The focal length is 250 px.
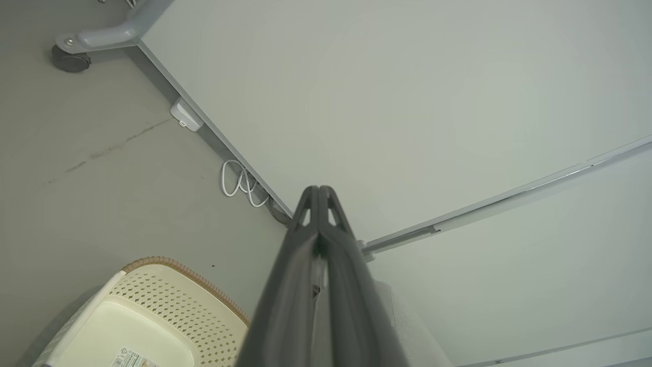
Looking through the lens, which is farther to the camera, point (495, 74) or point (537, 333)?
point (537, 333)

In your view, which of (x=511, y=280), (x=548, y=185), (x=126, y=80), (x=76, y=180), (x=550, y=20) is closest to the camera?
(x=76, y=180)

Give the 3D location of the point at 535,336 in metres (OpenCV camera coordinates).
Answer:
(1.086, 0.833, 1.221)

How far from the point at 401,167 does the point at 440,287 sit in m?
0.646

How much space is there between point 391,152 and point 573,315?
1267 millimetres

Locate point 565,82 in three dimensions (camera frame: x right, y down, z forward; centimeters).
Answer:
(60.6, -23.4, 59.9)

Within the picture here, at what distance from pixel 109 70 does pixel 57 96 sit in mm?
165

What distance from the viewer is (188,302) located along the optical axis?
439 mm

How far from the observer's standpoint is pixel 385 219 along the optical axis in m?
0.894

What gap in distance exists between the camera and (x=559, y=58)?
572 mm

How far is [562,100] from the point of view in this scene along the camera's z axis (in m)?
0.623

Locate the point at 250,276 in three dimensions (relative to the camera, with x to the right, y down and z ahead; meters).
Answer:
(-0.215, 0.293, 0.716)

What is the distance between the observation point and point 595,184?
0.728 metres

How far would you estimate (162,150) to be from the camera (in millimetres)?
644

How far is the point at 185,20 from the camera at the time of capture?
1.981 feet

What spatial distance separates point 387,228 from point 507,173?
1.380ft

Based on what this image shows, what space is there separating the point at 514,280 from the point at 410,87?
93.7 centimetres

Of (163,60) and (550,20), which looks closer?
(550,20)

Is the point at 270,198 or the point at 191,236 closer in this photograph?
the point at 191,236

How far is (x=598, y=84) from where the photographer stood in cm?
59.0

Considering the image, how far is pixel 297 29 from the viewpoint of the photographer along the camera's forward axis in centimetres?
59.6

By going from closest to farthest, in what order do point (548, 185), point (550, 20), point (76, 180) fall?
point (76, 180), point (550, 20), point (548, 185)

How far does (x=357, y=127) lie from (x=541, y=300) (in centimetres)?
116.6
